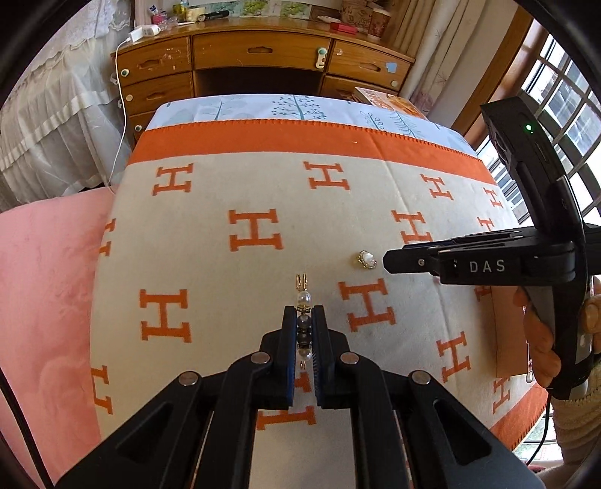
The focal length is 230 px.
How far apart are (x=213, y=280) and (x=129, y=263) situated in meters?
0.089

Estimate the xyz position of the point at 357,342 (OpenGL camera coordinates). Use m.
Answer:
(0.048, -0.072, -0.177)

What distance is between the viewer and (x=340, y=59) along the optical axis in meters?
0.614

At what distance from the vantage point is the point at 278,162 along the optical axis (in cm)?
24.9

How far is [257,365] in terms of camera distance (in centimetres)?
6.9

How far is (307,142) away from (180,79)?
76.6 cm

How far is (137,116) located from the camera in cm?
67.9

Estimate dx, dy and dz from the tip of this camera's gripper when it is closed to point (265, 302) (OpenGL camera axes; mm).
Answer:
(-27, -2, -51)

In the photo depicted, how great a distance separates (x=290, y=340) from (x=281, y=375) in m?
0.019

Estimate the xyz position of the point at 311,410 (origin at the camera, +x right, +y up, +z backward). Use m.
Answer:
(0.010, -0.118, -0.149)

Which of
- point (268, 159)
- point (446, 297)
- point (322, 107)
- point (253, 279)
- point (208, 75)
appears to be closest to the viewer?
point (253, 279)

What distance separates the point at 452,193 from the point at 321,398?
1.142 ft

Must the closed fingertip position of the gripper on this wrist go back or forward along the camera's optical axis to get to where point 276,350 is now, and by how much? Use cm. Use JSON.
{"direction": "back", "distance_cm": 5.0}

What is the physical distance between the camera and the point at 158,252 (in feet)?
0.599

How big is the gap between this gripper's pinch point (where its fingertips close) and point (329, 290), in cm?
6.8

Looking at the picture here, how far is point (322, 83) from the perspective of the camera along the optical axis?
71.4cm

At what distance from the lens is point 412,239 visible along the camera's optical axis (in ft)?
0.763

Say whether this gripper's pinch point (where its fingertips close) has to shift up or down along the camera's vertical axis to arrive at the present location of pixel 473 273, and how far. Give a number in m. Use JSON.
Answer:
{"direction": "up", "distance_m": 0.026}

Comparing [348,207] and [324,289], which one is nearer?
[324,289]

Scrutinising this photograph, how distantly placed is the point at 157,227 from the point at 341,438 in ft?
0.813

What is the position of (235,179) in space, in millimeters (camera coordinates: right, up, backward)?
(-67, 81, -230)

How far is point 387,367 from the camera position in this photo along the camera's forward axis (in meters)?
0.171

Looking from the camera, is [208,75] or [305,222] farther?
[208,75]

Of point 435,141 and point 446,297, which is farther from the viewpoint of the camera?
point 435,141

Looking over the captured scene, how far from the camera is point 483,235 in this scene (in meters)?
0.142

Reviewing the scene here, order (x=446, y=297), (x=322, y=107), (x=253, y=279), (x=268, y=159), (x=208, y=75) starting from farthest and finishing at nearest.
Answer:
(x=208, y=75) → (x=322, y=107) → (x=268, y=159) → (x=446, y=297) → (x=253, y=279)

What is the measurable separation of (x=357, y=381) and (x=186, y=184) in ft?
0.784
